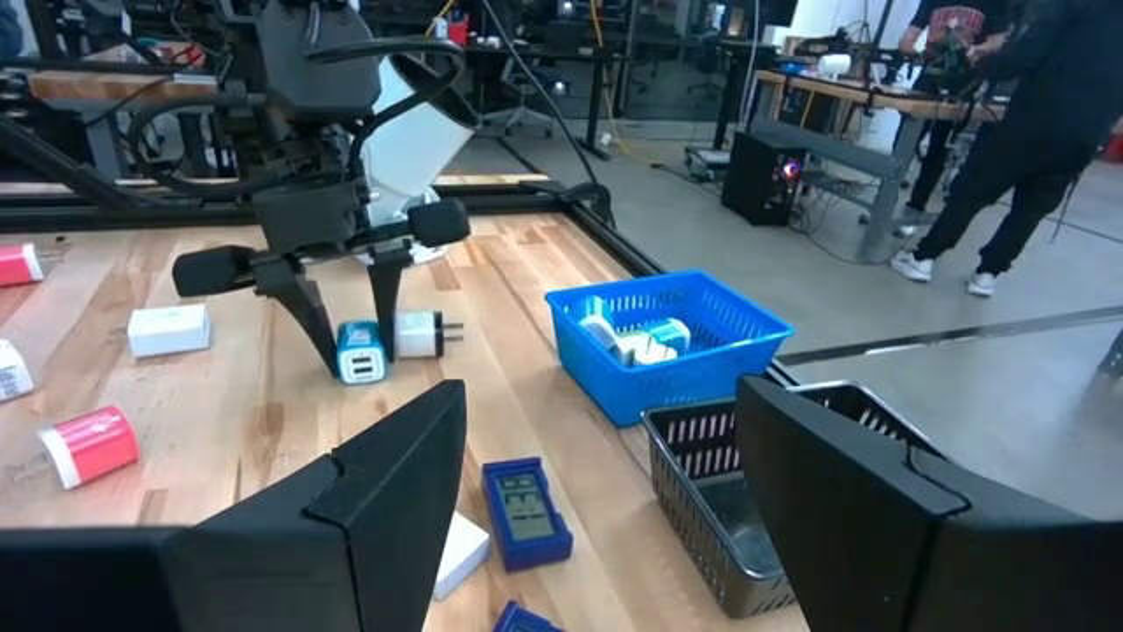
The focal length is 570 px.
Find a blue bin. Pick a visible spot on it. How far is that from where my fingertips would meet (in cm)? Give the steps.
Where the fingertips would meet: at (615, 413), depth ≈ 10.9 cm
Blue bin: at (653, 295), depth ≈ 47.8 cm
Forward = object depth - fingertip depth = 47.8 - 10.9 = 36.9 cm
Right of the fingertips ≈ 6.8 cm
Down from the fingertips ≈ -3.5 cm
Distance = sqrt(forward^2 + right^2 + down^2) = sqrt(36.9^2 + 6.8^2 + (-3.5)^2) = 37.7 cm
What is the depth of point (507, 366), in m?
0.448
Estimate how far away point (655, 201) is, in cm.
380.3
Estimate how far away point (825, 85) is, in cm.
250.0
